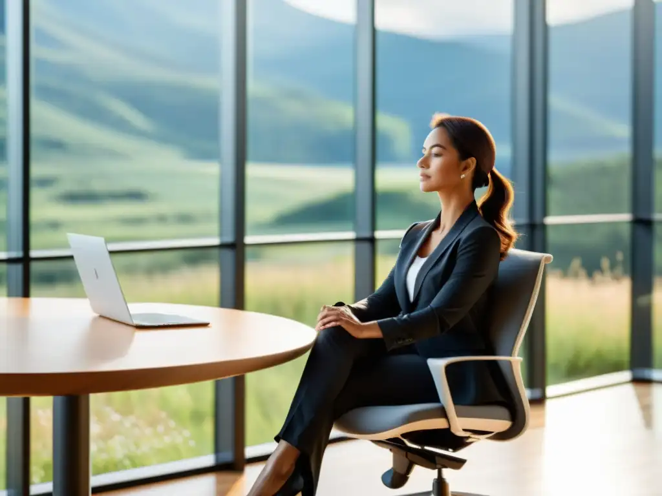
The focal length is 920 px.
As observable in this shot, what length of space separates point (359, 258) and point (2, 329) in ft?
8.43

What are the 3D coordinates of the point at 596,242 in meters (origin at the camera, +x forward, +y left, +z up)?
(6.02, -1.73, 0.04)

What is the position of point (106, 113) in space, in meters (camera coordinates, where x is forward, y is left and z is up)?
(5.29, 1.29, 0.77)

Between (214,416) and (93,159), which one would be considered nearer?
(214,416)

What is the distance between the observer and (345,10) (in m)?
5.89

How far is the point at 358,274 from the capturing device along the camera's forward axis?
191 inches

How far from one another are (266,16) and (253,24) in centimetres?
20

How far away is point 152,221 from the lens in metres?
5.52

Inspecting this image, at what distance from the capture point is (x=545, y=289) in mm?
5559

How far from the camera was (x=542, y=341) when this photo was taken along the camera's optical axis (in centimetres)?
553

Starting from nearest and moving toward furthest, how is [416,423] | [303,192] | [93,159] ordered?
[416,423] < [93,159] < [303,192]

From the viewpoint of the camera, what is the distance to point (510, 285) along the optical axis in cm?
308

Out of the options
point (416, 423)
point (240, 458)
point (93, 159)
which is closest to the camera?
point (416, 423)

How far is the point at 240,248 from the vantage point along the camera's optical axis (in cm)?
431

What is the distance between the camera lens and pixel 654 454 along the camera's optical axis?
4398mm

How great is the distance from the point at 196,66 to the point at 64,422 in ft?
14.3

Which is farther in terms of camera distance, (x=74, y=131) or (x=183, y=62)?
(x=183, y=62)

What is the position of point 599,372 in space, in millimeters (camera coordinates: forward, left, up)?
(6035, -1760, -819)

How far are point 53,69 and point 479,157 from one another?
2.97 m

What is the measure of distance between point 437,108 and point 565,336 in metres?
2.16

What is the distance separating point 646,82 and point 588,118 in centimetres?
47

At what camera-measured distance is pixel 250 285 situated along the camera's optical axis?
4945 mm

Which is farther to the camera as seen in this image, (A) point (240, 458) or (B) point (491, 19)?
(B) point (491, 19)
